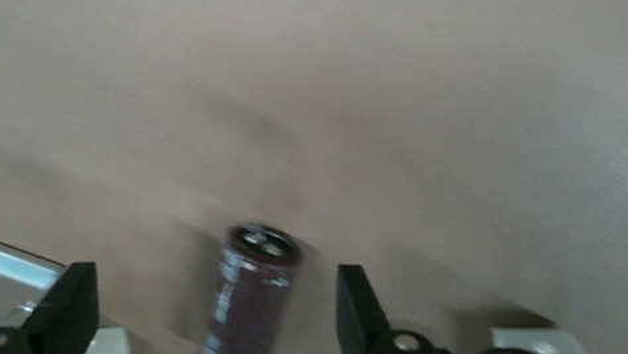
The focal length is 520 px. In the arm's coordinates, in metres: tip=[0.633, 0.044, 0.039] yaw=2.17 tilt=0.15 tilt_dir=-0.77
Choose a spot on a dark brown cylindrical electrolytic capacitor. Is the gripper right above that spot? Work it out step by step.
Dark brown cylindrical electrolytic capacitor: at (260, 259)
Going straight down, the gripper lands at: (228, 270)
Gap right in the image: about 0.011 m
Gap up in the image: about 0.004 m
Image right, in the arm's axes = (cos(yaw), sin(yaw)) = (cos(2.17), sin(2.17)) = (-0.564, 0.826)
Image up, in the arm's axes = (-sin(yaw), cos(yaw)) = (-0.826, -0.564)
Move = gap right * image right + gap up * image up = 0.011 * (-0.564, 0.826) + 0.004 * (-0.826, -0.564) = (-0.010, 0.007) m
Goal = tip + move = (0.633, 0.044) + (-0.010, 0.007) = (0.623, 0.051) m
Distance to move = sqrt((-0.010)^2 + 0.007^2) = 0.012 m
Lined up (within 0.02 m)? 0.012 < 0.02, so yes
